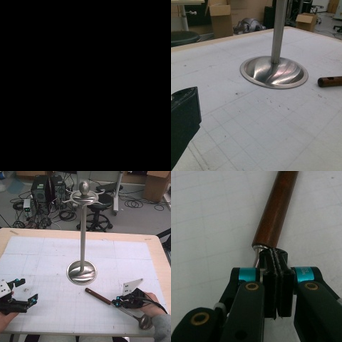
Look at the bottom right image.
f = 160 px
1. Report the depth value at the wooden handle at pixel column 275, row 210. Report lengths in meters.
0.098 meters
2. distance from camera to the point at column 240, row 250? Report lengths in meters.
0.121 meters
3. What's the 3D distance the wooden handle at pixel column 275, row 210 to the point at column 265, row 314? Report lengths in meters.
0.062 meters
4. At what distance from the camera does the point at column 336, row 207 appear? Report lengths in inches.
5.1 inches
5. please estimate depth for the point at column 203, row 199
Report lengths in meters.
0.144 meters
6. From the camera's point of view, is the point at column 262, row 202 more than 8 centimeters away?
Yep
